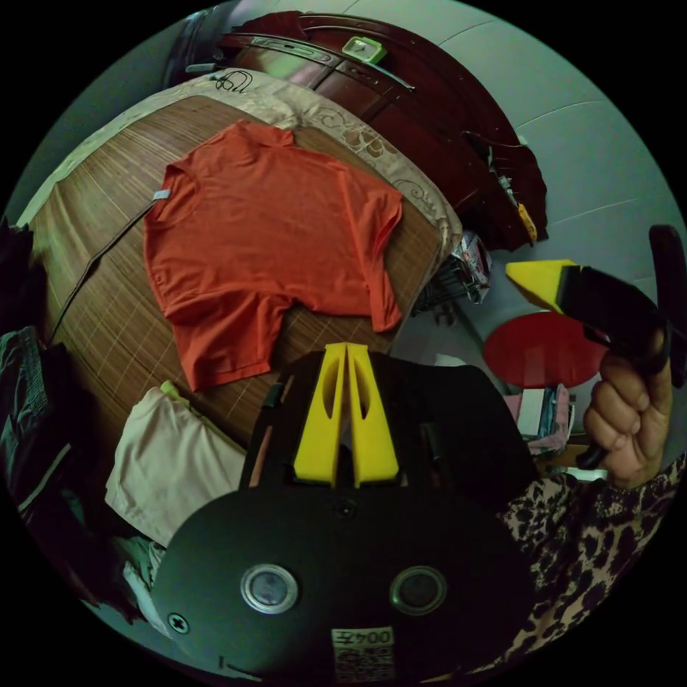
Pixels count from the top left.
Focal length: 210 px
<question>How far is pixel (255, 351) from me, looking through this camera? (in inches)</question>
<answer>21.7 in</answer>
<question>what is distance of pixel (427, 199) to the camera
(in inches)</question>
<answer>40.2 in</answer>
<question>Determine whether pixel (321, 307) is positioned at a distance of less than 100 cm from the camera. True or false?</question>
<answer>True</answer>
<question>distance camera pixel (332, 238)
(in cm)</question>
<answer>72.7 cm</answer>
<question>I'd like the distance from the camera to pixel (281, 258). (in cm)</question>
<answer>62.7 cm</answer>
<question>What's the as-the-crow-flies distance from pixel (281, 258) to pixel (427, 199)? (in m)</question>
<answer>1.017 m</answer>
